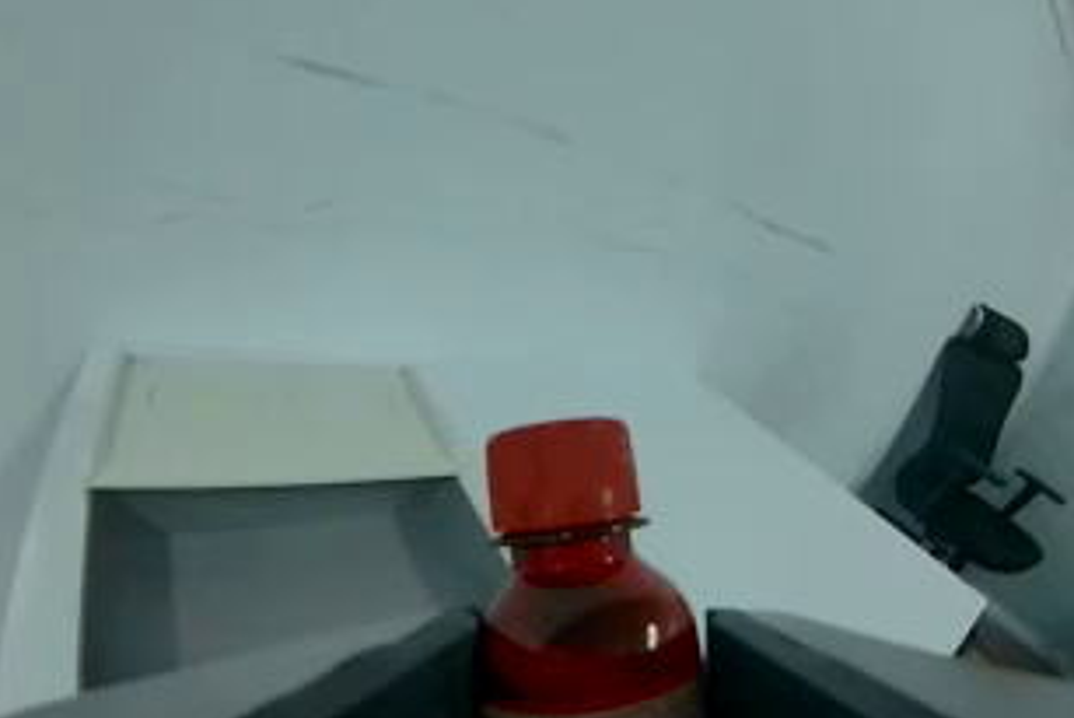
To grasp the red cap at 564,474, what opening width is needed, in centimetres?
1.8 cm
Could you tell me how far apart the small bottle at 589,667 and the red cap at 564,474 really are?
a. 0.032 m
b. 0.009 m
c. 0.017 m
a
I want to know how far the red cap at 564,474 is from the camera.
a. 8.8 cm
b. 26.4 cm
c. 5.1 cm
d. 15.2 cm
a
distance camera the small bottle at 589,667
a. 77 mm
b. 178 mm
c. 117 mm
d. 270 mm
a
